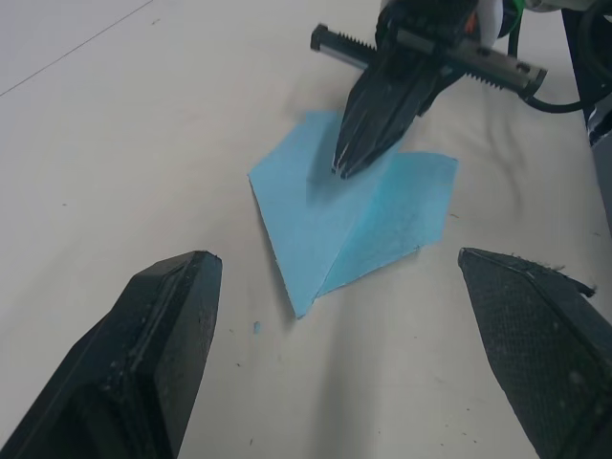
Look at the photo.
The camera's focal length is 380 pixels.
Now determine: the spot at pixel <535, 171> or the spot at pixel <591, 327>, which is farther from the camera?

spot at pixel <535, 171>

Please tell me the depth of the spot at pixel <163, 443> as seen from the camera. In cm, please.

6

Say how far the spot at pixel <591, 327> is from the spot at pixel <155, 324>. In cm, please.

7

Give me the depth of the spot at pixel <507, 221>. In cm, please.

22

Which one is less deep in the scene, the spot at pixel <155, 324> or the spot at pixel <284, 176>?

spot at pixel <155, 324>

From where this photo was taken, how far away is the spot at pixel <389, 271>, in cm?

19

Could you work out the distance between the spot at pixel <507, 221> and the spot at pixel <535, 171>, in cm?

5

